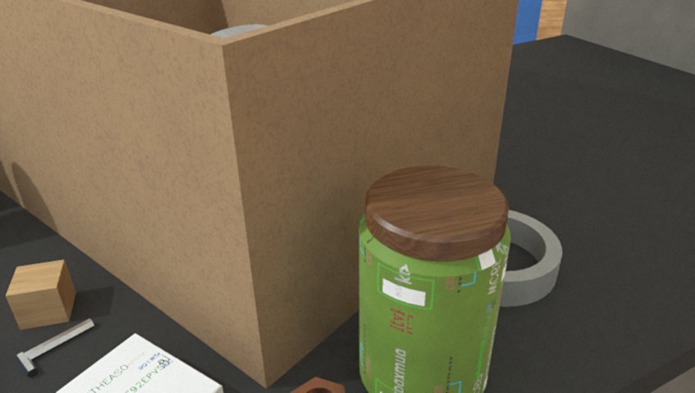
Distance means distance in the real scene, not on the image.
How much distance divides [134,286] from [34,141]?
0.466 ft

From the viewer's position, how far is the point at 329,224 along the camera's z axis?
35.4 cm

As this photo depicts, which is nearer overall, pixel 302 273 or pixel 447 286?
pixel 447 286

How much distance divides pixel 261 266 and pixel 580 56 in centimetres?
78.4

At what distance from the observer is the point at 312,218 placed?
33.7cm

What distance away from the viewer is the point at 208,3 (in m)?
0.693

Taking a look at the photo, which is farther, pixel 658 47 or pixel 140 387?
pixel 658 47

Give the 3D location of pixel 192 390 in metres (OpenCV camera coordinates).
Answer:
(-0.089, 0.111, 0.324)

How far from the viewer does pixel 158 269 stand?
394 mm

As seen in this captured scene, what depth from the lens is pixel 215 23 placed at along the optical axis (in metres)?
0.709

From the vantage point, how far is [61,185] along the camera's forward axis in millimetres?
452

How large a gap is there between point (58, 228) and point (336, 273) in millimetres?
279

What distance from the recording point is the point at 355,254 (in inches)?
15.34

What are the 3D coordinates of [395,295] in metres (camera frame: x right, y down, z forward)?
(0.025, 0.051, 0.290)

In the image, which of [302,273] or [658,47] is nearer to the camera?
[302,273]

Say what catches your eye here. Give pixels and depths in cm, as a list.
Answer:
- cube [41,295]: 39.6 cm
- hex key [48,346]: 38.6 cm
- jar [430,280]: 27.7 cm

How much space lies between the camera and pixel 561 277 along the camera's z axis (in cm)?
44.9

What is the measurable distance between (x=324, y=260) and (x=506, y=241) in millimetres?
120
